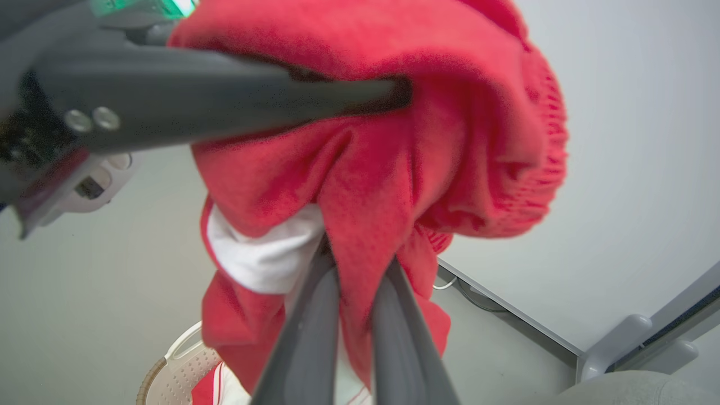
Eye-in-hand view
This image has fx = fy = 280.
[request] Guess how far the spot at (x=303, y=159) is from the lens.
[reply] 0.070 m
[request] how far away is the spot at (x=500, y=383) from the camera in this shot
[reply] 0.606 m
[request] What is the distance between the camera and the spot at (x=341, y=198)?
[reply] 0.076 m
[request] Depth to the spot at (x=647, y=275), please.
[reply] 0.486 m
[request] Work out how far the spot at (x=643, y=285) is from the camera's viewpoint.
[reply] 0.493 m
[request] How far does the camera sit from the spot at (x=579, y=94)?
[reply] 0.464 m
